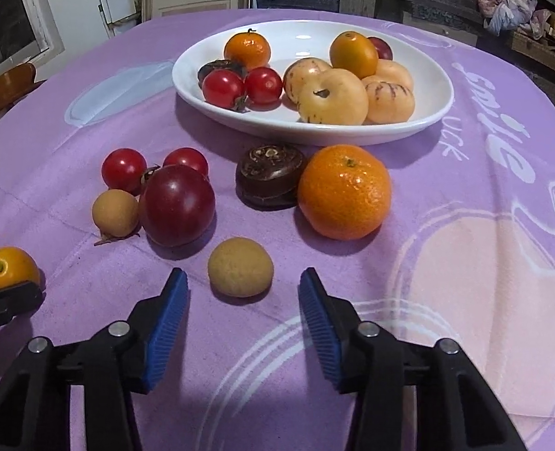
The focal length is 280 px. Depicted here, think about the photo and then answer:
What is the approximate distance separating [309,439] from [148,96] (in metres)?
0.312

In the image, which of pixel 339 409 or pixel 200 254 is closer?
pixel 339 409

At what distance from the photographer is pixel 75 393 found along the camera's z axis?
0.093 meters

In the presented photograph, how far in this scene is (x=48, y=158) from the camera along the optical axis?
20.3 cm

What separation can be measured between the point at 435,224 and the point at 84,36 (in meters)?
1.555

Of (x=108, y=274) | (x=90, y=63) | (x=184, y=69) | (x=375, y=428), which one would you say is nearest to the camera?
(x=375, y=428)

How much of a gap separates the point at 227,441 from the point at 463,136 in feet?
0.883

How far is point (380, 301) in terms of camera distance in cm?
12.4

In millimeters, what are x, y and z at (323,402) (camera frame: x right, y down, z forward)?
(21, 74, 100)

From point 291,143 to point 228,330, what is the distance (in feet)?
0.370

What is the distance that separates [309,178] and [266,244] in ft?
0.135

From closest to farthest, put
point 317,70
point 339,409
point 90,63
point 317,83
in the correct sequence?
point 339,409 < point 317,83 < point 317,70 < point 90,63

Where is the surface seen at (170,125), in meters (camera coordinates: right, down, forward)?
(-0.087, -0.082, 0.212)

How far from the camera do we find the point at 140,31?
482mm

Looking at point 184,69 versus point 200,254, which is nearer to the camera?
point 200,254

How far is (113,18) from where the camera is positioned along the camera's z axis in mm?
986

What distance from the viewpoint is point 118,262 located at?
0.454 feet

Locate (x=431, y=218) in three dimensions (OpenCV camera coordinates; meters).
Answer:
(0.094, -0.003, 0.153)

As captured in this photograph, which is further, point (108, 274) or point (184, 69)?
point (184, 69)

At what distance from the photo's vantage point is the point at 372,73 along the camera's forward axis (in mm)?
183

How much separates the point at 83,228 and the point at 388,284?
0.181 metres

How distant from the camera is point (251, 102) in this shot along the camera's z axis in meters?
0.203

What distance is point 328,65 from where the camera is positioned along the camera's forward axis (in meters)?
0.186
